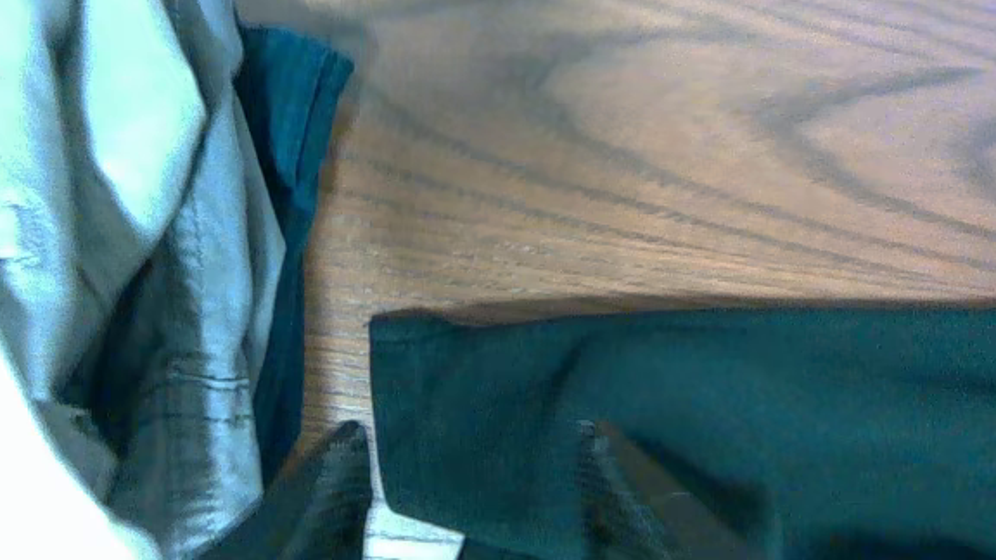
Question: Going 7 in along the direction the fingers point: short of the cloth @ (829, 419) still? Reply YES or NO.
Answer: NO.

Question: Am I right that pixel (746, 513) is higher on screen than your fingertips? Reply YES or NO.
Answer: NO.

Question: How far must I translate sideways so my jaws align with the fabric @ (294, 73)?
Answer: Left by 2.2 in.

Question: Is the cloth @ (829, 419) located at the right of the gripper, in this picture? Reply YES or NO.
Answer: YES.

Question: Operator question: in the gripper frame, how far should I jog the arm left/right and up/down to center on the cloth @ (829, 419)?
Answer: Right by 5.8 in, down by 3.6 in.

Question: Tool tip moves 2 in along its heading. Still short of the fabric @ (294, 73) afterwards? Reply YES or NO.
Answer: YES.

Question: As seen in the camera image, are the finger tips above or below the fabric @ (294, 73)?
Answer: Below.

